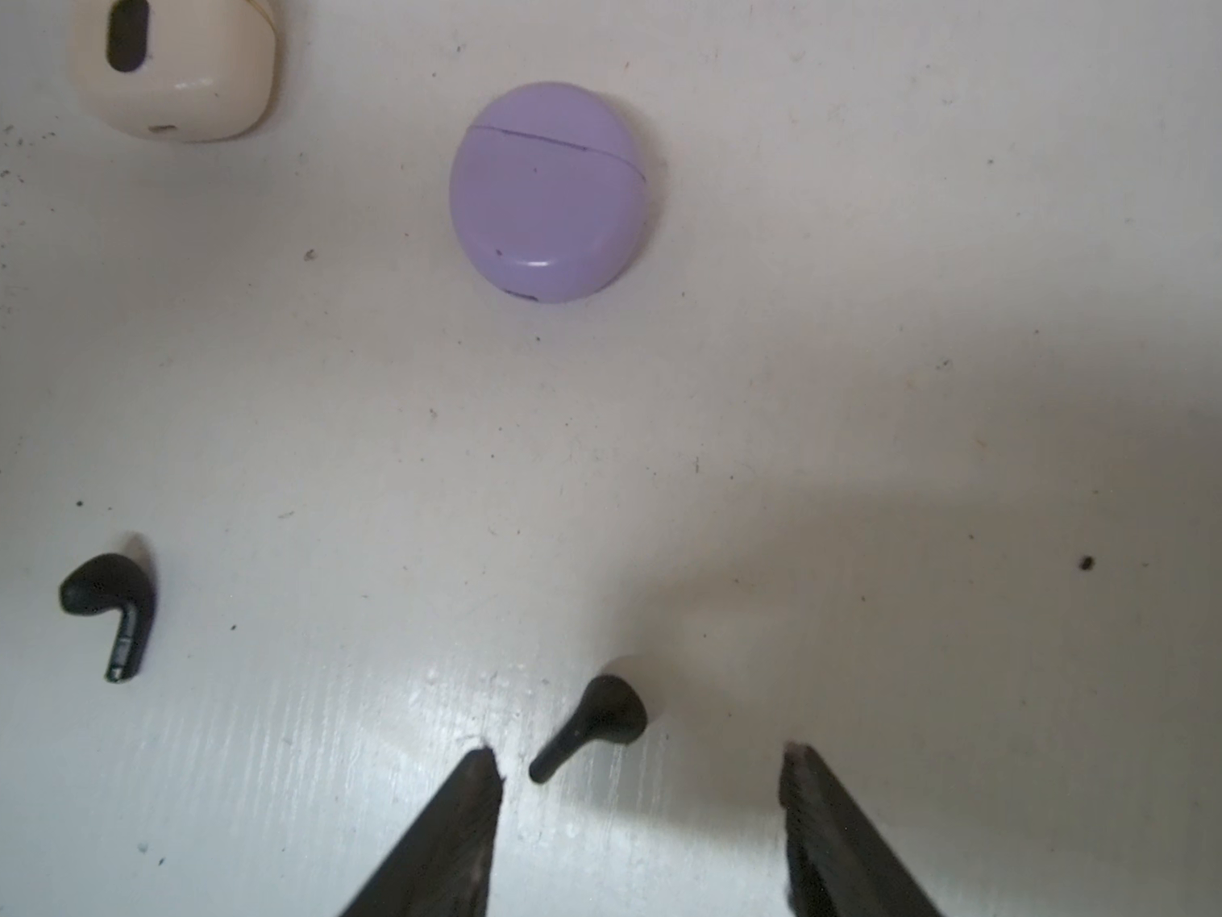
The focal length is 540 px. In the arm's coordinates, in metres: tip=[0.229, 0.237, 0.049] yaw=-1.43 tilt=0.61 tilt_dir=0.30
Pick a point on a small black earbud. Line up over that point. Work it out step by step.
Small black earbud: pixel (612, 714)
Going straight down, the gripper lands at: (649, 714)
Gap right in the picture ≈ -0.008 m
Gap up in the picture ≈ 0.001 m
Picture right, in the arm's axes = (cos(yaw), sin(yaw)) = (cos(-1.43), sin(-1.43)) = (0.140, -0.990)
Picture up, in the arm's axes = (-sin(yaw), cos(yaw)) = (0.990, 0.140)
Move = gap right × picture right + gap up × picture up = -0.008 × (0.140, -0.990) + 0.001 × (0.990, 0.140) = (0.000, 0.008) m
Goal = tip + move = (0.229, 0.237) + (0.000, 0.008) = (0.229, 0.245) m
Length of the move = √(0.000² + 0.008²) = 0.008 m
Lined up before moving (within 0.02 m)? 0.008 < 0.02, so yes
